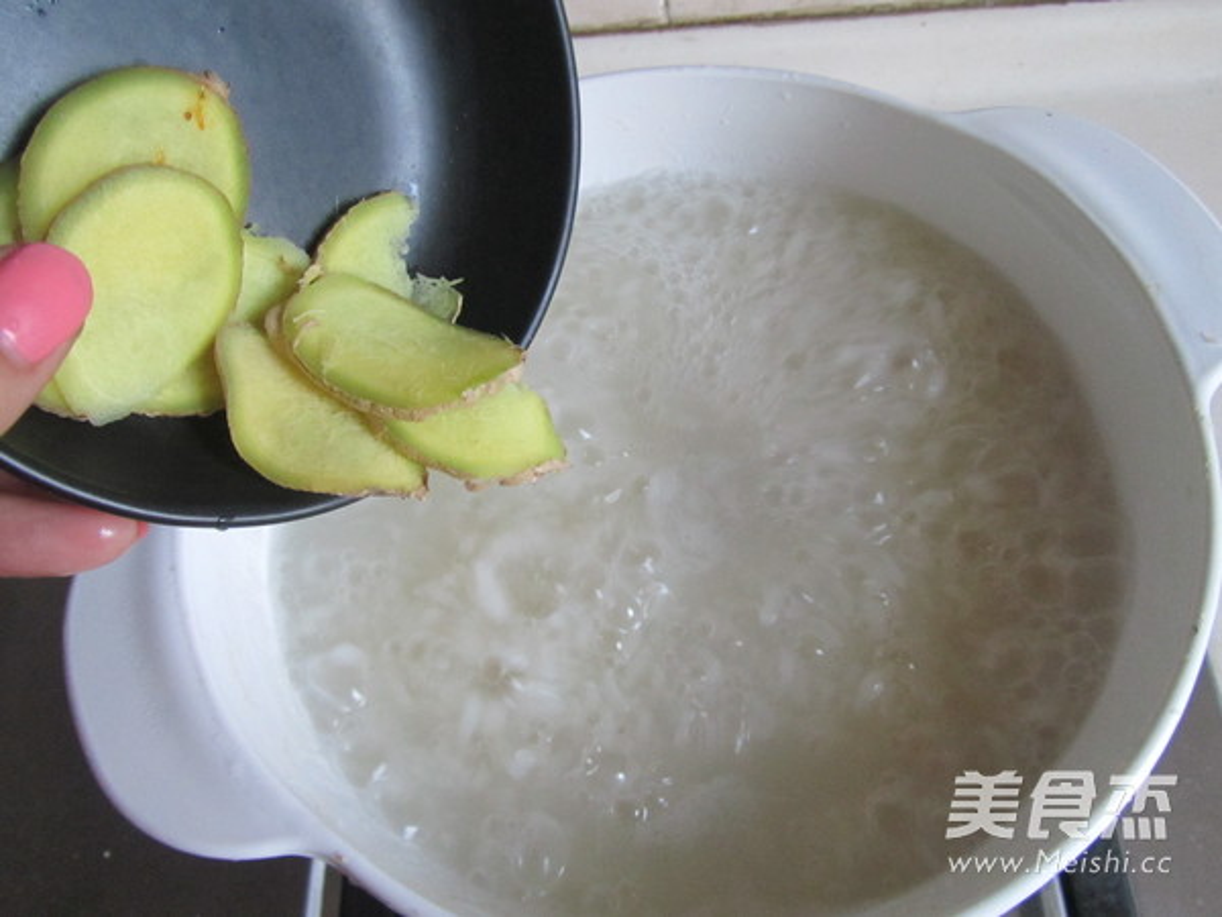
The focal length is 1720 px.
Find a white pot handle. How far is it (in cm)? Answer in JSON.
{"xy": [163, 718], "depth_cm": 32.9}
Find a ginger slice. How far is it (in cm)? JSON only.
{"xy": [145, 284], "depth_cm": 29.5}
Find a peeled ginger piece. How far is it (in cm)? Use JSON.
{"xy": [302, 426], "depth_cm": 30.2}
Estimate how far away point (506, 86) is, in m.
0.34
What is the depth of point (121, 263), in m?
0.29
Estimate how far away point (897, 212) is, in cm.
41.0
